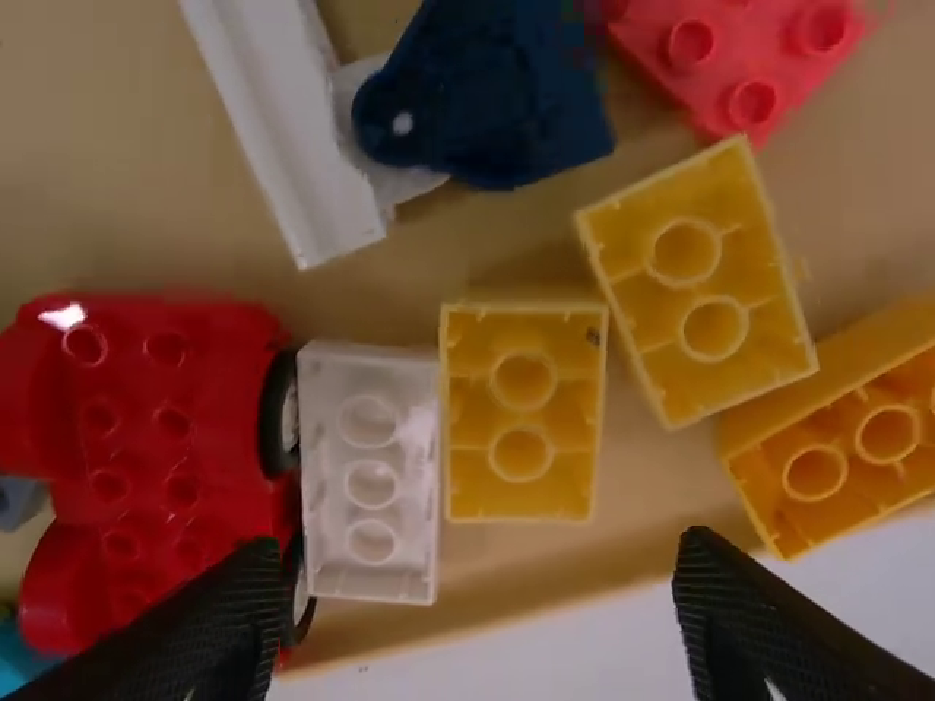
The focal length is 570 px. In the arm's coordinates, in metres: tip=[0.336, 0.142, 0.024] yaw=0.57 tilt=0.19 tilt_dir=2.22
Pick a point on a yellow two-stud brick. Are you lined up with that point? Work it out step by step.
Yellow two-stud brick: at (522, 414)
Where the gripper would land: (484, 483)
Gap right in the picture ≈ 0.007 m
Gap up in the picture ≈ 0.015 m
Picture right, in the arm's axes = (cos(yaw), sin(yaw)) = (cos(0.57), sin(0.57)) = (0.842, 0.540)
Picture up, in the arm's axes = (-sin(yaw), cos(yaw)) = (-0.540, 0.842)
Move = gap right × picture right + gap up × picture up = 0.007 × (0.842, 0.540) + 0.015 × (-0.540, 0.842) = (-0.002, 0.016) m
Target = tip + move = (0.336, 0.142) + (-0.002, 0.016) = (0.334, 0.158) m
Distance to move = √((-0.002)² + 0.016²) = 0.016 m
Lined up (within 0.02 m)? 0.016 < 0.02, so yes
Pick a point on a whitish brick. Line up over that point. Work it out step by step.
Whitish brick: at (368, 476)
Where the gripper would land: (484, 483)
Gap right in the picture ≈ -0.027 m
Gap up in the picture ≈ -0.004 m
Picture right, in the arm's axes = (cos(yaw), sin(yaw)) = (cos(0.57), sin(0.57)) = (0.842, 0.540)
Picture up, in the arm's axes = (-sin(yaw), cos(yaw)) = (-0.540, 0.842)
Move = gap right × picture right + gap up × picture up = -0.027 × (0.842, 0.540) + (-0.004) × (-0.540, 0.842) = (-0.021, -0.018) m
Target = tip + move = (0.336, 0.142) + (-0.021, -0.018) = (0.315, 0.124) m
Distance to move = √((-0.021)² + (-0.018)²) = 0.028 m
Lined up before the move (within 0.02 m)? 0.028 ≥ 0.02, so no
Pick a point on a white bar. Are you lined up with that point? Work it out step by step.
White bar: at (285, 123)
Where the gripper would land: (484, 483)
Gap right in the picture ≈ -0.029 m
Gap up in the picture ≈ 0.070 m
Picture right, in the arm's axes = (cos(yaw), sin(yaw)) = (cos(0.57), sin(0.57)) = (0.842, 0.540)
Picture up, in the arm's axes = (-sin(yaw), cos(yaw)) = (-0.540, 0.842)
Move = gap right × picture right + gap up × picture up = -0.029 × (0.842, 0.540) + 0.070 × (-0.540, 0.842) = (-0.062, 0.043) m
Target = tip + move = (0.336, 0.142) + (-0.062, 0.043) = (0.274, 0.185) m
Distance to move = √((-0.062)² + 0.043²) = 0.075 m
Lined up (within 0.02 m)? 0.075 ≥ 0.02, so no
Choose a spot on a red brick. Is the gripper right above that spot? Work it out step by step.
Red brick: at (731, 60)
Where the gripper would land: (484, 483)
Gap right in the picture ≈ 0.046 m
Gap up in the picture ≈ 0.083 m
Picture right, in the arm's axes = (cos(yaw), sin(yaw)) = (cos(0.57), sin(0.57)) = (0.842, 0.540)
Picture up, in the arm's axes = (-sin(yaw), cos(yaw)) = (-0.540, 0.842)
Move = gap right × picture right + gap up × picture up = 0.046 × (0.842, 0.540) + 0.083 × (-0.540, 0.842) = (-0.006, 0.095) m
Target = tip + move = (0.336, 0.142) + (-0.006, 0.095) = (0.330, 0.237) m
Distance to move = √((-0.006)² + 0.095²) = 0.095 m
Lined up (within 0.02 m)? 0.095 ≥ 0.02, so no
